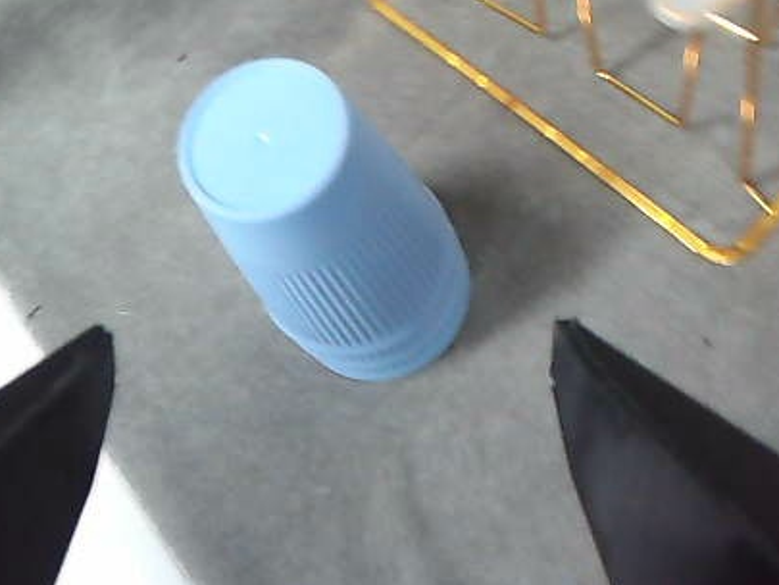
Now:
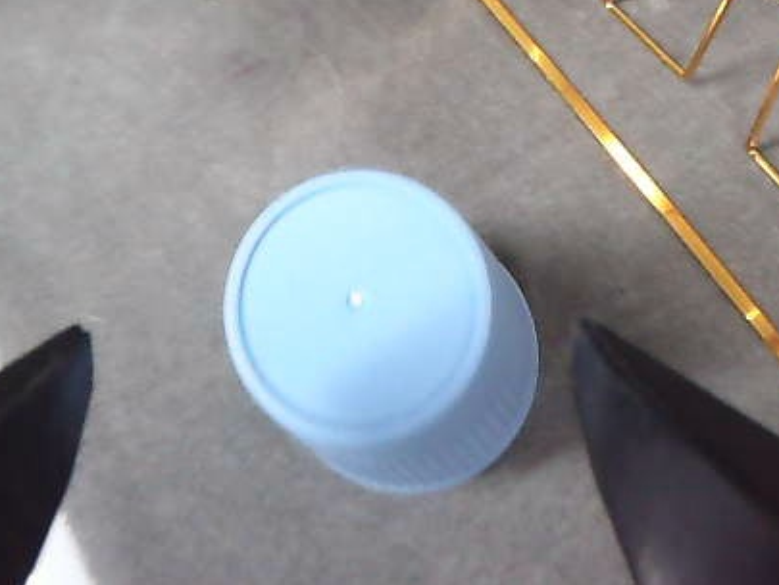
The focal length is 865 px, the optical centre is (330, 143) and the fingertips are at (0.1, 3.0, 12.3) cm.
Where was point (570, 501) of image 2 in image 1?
[512, 361]
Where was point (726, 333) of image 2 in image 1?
[609, 210]
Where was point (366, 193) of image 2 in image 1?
[267, 78]
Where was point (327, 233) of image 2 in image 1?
[246, 106]
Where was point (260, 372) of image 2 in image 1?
[217, 196]
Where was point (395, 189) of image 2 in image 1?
[288, 70]
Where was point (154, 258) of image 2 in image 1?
[163, 257]
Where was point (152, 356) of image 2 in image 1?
[172, 331]
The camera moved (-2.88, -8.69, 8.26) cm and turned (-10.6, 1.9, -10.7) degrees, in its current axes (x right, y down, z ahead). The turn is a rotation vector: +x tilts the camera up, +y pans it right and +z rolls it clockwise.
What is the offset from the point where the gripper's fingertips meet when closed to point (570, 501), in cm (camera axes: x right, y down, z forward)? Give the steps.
Same point in image 1: (512, 361)
Lens distortion: small
Without the rotation = (512, 361) rotated by (10.6, -1.9, 10.7) degrees = (450, 223)
Parallax in y = 223 - 501 = -278 px
Pixels from centre = 223 - 143 = 80 px
Depth = (focal length * move down - pixels from centre * move ahead) / parallax = (865 * (-8.69) - 80 * 8.26) / (-278) = (-7516.85 - 660.8) / (-278) = -8177.65 / (-278) = 29.4 cm
Right of the camera = (x - centre x) * depth / focal length = (570 - 330) * 29.4 / 865 = 8.2 cm
Down from the camera = (y - centre y) * depth / focal length = (501 - 143) * 29.4 / 865 = 12.2 cm
Offset = (right, down, depth) - fingertips = (8.2, 12.2, 29.4) - (0.1, 3.0, 12.3) = (8.1, 9.2, 17.1) cm
If I closed now, would that point be between the fingertips? no
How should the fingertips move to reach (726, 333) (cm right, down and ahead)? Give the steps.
Same point in image 1: (609, 210)
Lens distortion: small
Without the rotation = (609, 210) rotated by (10.6, -1.9, 10.7) degrees = (575, 98)
Parallax in y = 98 - 333 = -235 px
Pixels from centre = 98 - 143 = -45 px
Depth = (focal length * move down - pixels from centre * move ahead) / parallax = (865 * (-8.69) - (-45) * 8.26) / (-235) = (-7516.85 - (-371.7)) / (-235) = -7145.15 / (-235) = 30.4 cm
Right of the camera = (x - centre x) * depth / focal length = (726 - 330) * 30.4 / 865 = 13.9 cm
Down from the camera = (y - centre y) * depth / focal length = (333 - 143) * 30.4 / 865 = 6.7 cm
Offset = (right, down, depth) - fingertips = (13.9, 6.7, 30.4) - (0.1, 3.0, 12.3) = (13.8, 3.7, 18.1) cm
If I closed now, would that point be between the fingertips? no
